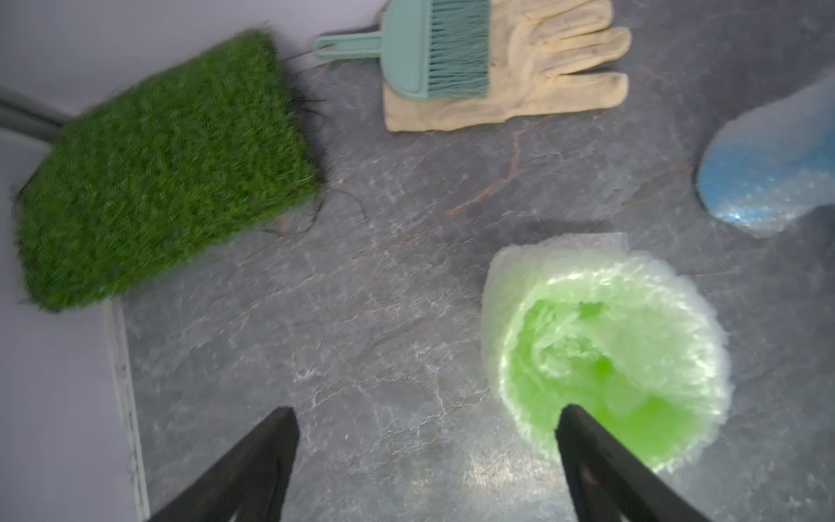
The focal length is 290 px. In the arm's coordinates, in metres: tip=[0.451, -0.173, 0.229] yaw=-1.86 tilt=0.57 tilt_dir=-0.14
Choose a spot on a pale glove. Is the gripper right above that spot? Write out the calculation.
Pale glove: at (552, 38)
Where the gripper would land: (440, 330)
Error right in the picture: about 0.116 m
Error up in the picture: about 0.274 m
Picture right, in the arm's axes = (cos(yaw), sin(yaw)) = (cos(-1.86), sin(-1.86)) = (-0.285, -0.958)
Picture up, in the arm's axes = (-sin(yaw), cos(yaw)) = (0.958, -0.285)
Move = error right * picture right + error up * picture up = 0.116 * (-0.285, -0.958) + 0.274 * (0.958, -0.285) = (0.229, -0.189) m
Target = tip + move = (0.451, -0.173) + (0.229, -0.189) = (0.680, -0.362) m
Distance to move = sqrt(0.229^2 + (-0.189)^2) = 0.297 m
Lined up (within 0.02 m)? 0.297 >= 0.02, so no
